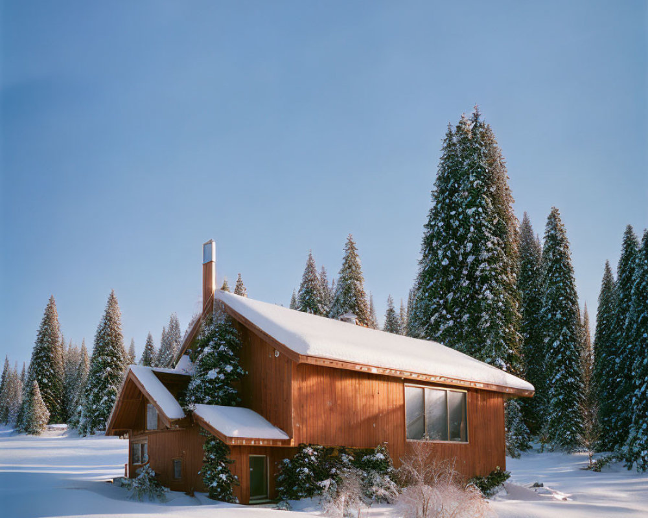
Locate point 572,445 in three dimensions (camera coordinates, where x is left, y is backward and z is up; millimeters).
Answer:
(-13064, -30125, -9828)

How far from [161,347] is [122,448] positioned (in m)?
46.2

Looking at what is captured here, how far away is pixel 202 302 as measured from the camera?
16.2 m

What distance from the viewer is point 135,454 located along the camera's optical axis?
17.1 metres

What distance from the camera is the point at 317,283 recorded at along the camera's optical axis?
4262 centimetres

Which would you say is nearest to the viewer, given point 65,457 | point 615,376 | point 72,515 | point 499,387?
point 72,515

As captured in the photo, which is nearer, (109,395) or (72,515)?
(72,515)

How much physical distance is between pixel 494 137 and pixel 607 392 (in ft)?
49.9

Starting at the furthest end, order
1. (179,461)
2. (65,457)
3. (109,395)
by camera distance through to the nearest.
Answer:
(109,395)
(65,457)
(179,461)

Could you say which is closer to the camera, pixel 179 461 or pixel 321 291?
pixel 179 461

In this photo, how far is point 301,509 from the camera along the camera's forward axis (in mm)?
12047

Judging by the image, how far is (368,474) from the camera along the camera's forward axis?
13.7 meters

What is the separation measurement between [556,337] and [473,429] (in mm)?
17229

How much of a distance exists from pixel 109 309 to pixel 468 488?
119 ft

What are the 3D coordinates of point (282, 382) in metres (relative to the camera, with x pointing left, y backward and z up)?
(0.97, -13.34, -2.89)

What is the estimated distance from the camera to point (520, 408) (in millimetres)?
32906

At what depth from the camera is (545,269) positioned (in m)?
34.6

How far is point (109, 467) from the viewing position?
77.6 feet

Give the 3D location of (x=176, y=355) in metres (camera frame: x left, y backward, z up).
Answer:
(4.58, -17.81, -3.01)

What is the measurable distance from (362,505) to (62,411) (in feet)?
163

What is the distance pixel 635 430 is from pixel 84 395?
34630 mm

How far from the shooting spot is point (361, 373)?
572 inches

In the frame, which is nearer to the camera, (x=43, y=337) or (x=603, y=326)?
(x=603, y=326)
